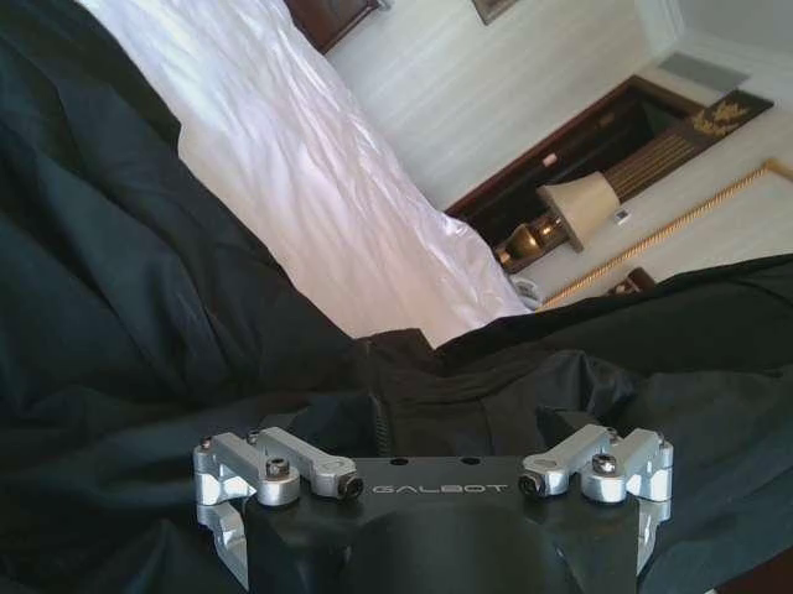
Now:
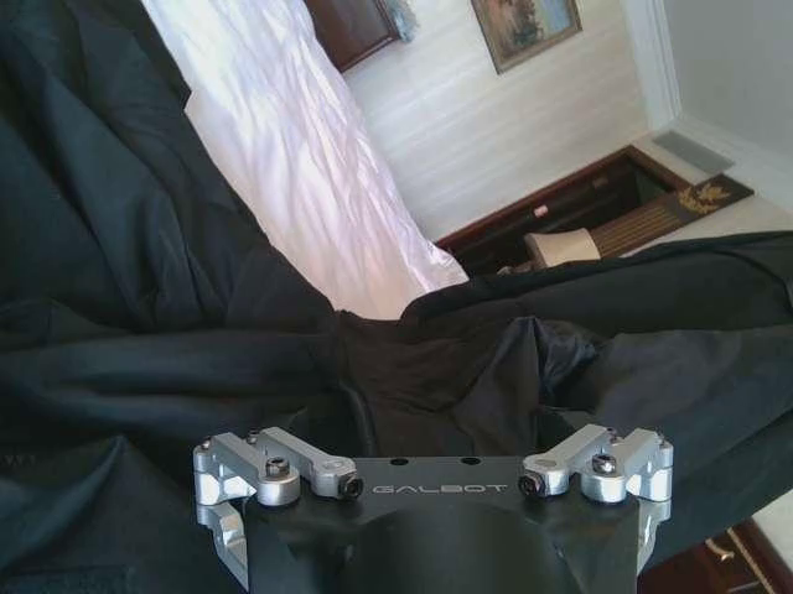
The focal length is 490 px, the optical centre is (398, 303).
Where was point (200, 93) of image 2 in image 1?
[190, 120]
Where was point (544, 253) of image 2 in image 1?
[559, 203]
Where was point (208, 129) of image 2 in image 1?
[204, 155]
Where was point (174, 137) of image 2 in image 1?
[172, 189]
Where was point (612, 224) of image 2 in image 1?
[626, 162]
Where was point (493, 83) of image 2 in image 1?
[482, 35]
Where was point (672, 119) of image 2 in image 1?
[675, 39]
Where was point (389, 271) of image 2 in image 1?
[407, 256]
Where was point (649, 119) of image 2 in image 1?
[651, 44]
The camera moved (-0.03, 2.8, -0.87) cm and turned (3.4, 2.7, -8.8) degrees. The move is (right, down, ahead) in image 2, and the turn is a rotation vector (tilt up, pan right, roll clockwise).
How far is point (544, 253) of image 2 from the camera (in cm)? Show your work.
Match in image 1: (559, 203)
Lens distortion: small
Corrected for the turn = (559, 203) rotated by (-3.4, -2.7, 8.8) degrees = (543, 257)
Parallax in y = 257 − 253 = 4 px, too small to triangulate
Depth ≈ 271.2 cm
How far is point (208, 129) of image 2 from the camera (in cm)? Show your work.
Match in image 1: (204, 155)
Lens distortion: small
Corrected for the turn = (204, 155) rotated by (-3.4, -2.7, 8.8) degrees = (204, 154)
Parallax in y = 154 − 129 = 25 px
Pixels from centre = 154 − 303 = -149 px
Depth = (focal length × move down − pixels from centre × move ahead) ÷ parallax = (490 × 2.8 − (-149) × (-0.87)) ÷ 25 = (1372 − 129.63) ÷ 25 = 1242.37 ÷ 25 = 49.7 cm
